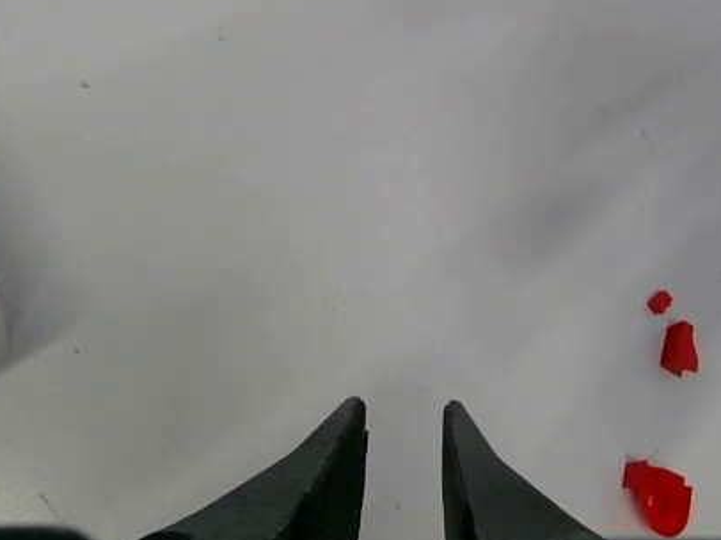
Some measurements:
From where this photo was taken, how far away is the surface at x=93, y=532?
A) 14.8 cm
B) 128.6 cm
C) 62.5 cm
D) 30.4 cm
D
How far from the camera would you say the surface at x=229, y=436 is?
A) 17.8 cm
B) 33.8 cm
B
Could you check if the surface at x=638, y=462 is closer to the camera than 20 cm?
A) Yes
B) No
B
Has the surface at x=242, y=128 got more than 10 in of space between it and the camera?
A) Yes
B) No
A
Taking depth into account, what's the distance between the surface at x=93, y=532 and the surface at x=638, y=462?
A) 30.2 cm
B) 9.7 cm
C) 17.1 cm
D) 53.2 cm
A
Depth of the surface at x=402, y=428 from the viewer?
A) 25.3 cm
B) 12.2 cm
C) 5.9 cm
B
